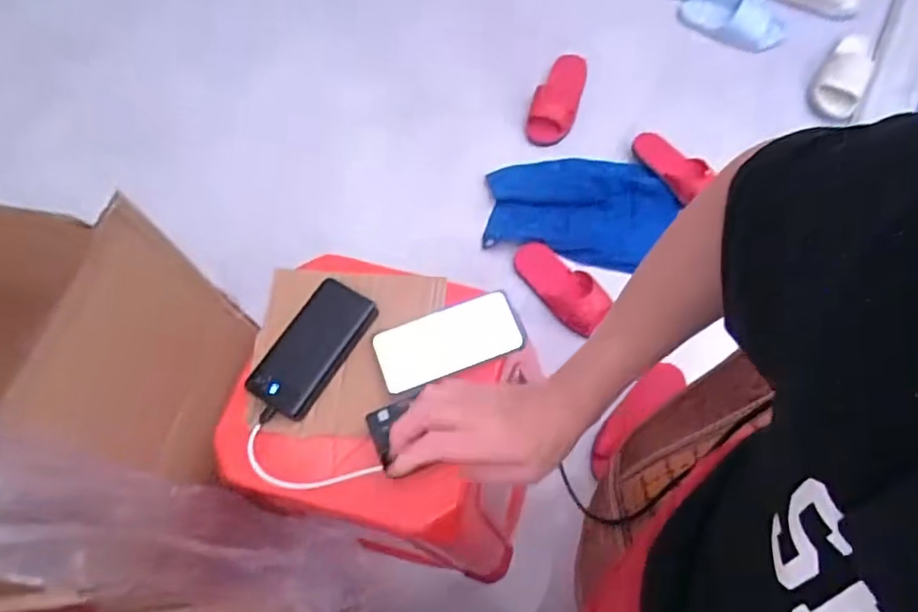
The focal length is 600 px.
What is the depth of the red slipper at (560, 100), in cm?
135.4
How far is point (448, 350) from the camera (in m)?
0.670
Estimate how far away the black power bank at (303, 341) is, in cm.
67.2
